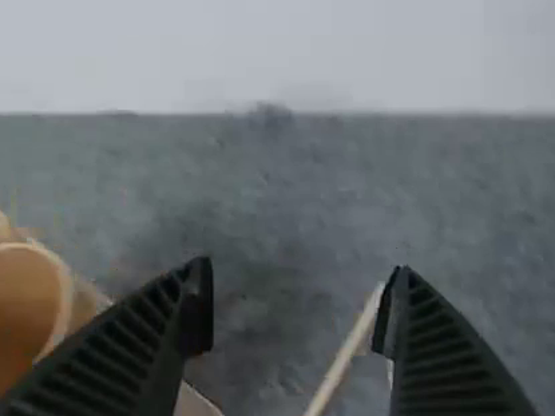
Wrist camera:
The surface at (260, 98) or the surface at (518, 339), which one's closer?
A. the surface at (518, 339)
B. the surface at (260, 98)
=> A. the surface at (518, 339)
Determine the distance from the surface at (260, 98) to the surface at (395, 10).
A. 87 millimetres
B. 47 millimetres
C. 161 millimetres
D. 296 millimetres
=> C. 161 millimetres
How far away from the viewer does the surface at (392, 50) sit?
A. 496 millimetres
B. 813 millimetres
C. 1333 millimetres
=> A. 496 millimetres
